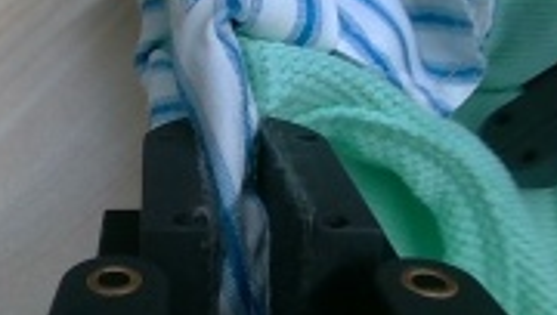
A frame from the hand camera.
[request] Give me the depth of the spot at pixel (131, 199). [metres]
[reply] about 0.17 m
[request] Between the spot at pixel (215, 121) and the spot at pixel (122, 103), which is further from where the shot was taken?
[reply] the spot at pixel (122, 103)
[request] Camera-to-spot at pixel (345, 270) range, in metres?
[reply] about 0.08 m
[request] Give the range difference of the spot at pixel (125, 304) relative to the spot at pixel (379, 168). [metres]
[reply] about -0.06 m
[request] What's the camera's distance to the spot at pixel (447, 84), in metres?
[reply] about 0.15 m
